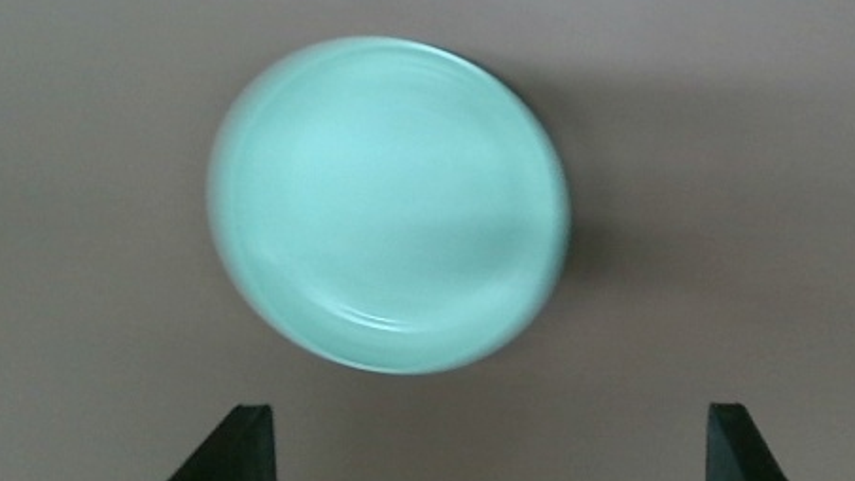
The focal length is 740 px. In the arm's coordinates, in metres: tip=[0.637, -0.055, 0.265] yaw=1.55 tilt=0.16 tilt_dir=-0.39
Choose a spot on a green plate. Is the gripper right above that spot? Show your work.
Green plate: at (388, 190)
Going straight down, the gripper lands at: (545, 150)
Offset right in the image: about -0.096 m
Offset up in the image: about -0.030 m
Image right, in the arm's axes = (cos(yaw), sin(yaw)) = (cos(1.55), sin(1.55)) = (0.021, 1.000)
Image up, in the arm's axes = (-sin(yaw), cos(yaw)) = (-1.000, 0.021)
Move = offset right * image right + offset up * image up = -0.096 * (0.021, 1.000) + (-0.030) * (-1.000, 0.021) = (0.028, -0.097) m
Target = tip + move = (0.637, -0.055) + (0.028, -0.097) = (0.665, -0.152) m
Distance to move = sqrt(0.028^2 + (-0.097)^2) = 0.101 m
Lined up (within 0.02 m)? 0.101 >= 0.02, so no
